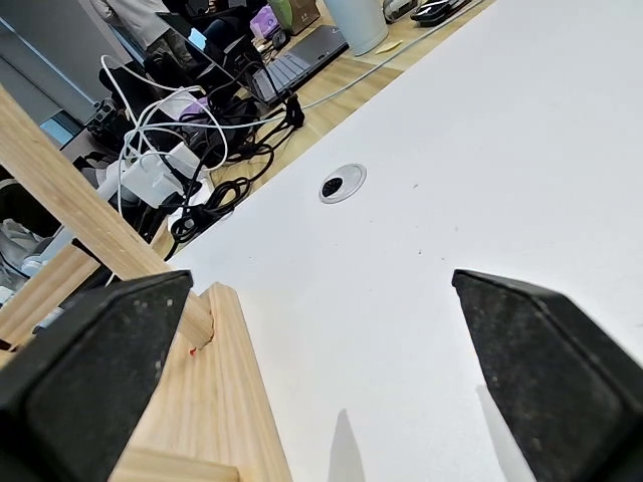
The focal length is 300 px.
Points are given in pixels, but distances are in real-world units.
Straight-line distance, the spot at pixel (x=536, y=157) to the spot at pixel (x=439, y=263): 104 mm.
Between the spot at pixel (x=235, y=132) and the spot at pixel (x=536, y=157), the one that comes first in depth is the spot at pixel (x=536, y=157).
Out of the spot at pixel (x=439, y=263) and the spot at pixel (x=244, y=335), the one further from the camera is the spot at pixel (x=244, y=335).
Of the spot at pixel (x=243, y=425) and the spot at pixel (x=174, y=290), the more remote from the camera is the spot at pixel (x=243, y=425).
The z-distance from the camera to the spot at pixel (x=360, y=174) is 318 mm.
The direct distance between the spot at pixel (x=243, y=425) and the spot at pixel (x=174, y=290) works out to 132 mm.
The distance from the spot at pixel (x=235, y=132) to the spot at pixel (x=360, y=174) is 402 mm.
